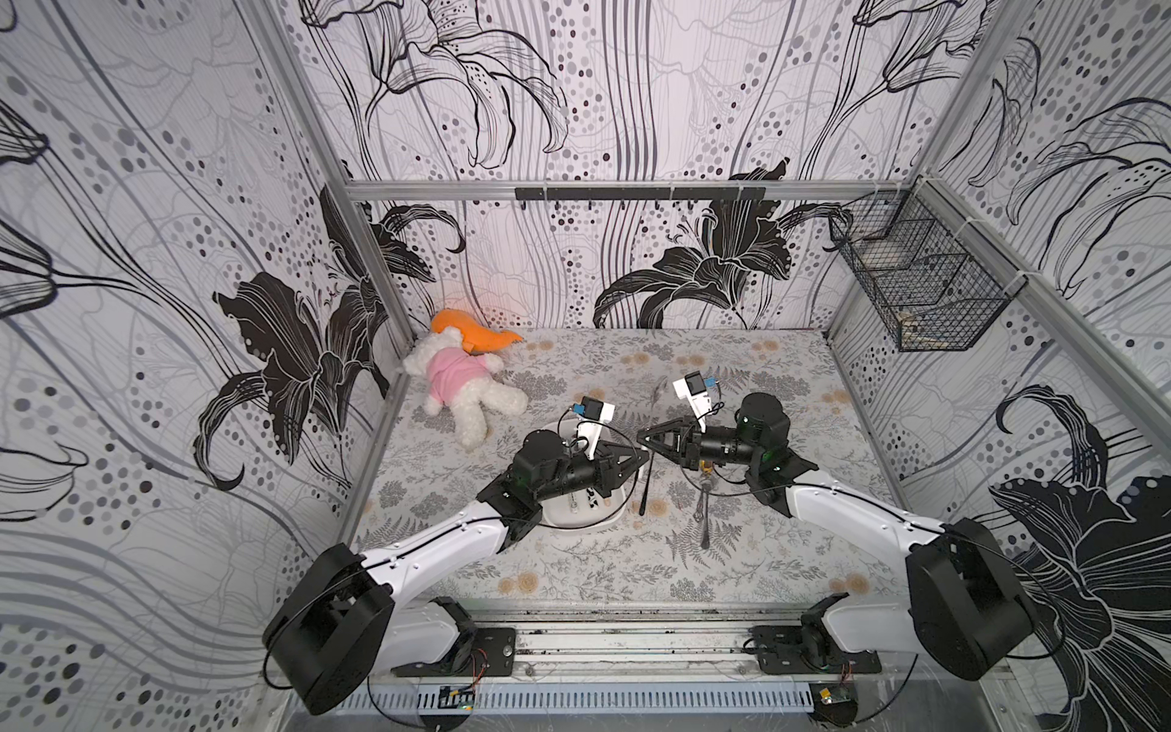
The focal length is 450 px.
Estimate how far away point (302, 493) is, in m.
0.849
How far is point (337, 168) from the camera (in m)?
0.889
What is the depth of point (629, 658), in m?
0.752
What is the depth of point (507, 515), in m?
0.599
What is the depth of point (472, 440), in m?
0.986
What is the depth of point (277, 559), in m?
0.786
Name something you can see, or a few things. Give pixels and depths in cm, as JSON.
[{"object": "white teddy bear pink shirt", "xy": [461, 379], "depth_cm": 103.0}, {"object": "plain silver spoon", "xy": [707, 483], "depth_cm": 94.9}, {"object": "white slotted cable duct", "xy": [737, 697], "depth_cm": 71.4}, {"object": "orange plush toy", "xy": [477, 339], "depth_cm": 116.0}, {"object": "black bar on rail", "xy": [532, 194], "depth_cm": 93.7}, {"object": "black wire basket", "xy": [924, 268], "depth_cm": 90.8}]
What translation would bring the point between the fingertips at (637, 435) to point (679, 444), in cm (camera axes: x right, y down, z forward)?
6.3, 0.9, -3.9
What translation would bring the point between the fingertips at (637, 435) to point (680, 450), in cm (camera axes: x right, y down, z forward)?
6.5, 1.8, -3.8
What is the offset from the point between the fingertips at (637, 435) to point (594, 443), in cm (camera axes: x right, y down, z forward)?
-7.1, 0.5, -5.7
